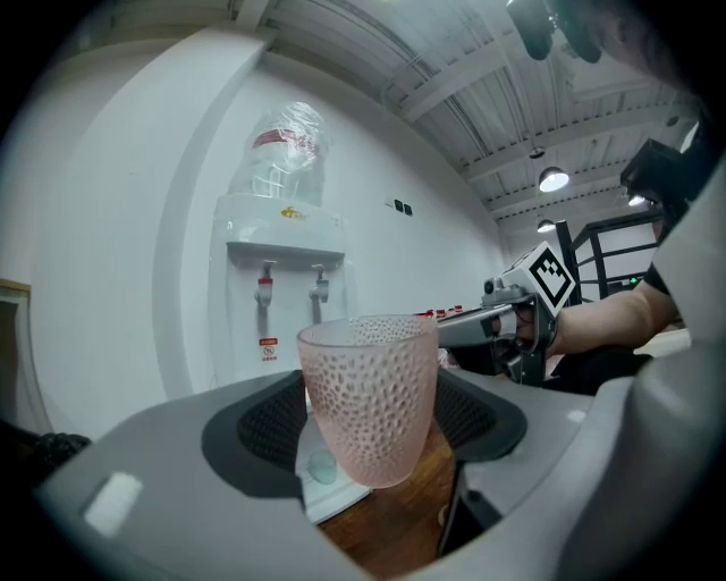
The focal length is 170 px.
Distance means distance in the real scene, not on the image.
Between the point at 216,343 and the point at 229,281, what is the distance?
10.7 centimetres

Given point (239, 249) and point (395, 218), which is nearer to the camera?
point (239, 249)

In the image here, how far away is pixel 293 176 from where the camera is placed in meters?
0.371

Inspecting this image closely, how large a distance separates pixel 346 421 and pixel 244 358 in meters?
0.303

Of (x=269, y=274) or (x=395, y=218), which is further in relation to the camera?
(x=395, y=218)

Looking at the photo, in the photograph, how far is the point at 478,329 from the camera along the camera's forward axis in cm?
15.4

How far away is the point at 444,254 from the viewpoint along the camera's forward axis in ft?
5.596

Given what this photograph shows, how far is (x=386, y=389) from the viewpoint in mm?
59

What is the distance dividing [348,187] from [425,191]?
107.0 cm

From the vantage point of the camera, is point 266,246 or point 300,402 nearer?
point 300,402

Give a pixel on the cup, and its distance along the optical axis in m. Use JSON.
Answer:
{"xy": [369, 393], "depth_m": 0.059}

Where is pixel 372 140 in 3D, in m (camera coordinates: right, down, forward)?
(0.054, -1.324, 1.224)

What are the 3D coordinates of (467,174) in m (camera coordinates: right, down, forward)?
(1.965, -2.247, 2.654)

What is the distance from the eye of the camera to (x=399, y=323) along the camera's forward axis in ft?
0.335

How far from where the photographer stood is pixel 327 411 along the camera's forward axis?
6.6 cm

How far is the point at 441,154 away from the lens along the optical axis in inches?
87.01

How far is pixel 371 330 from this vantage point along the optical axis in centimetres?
10.7

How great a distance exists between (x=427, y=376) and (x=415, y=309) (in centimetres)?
128.2
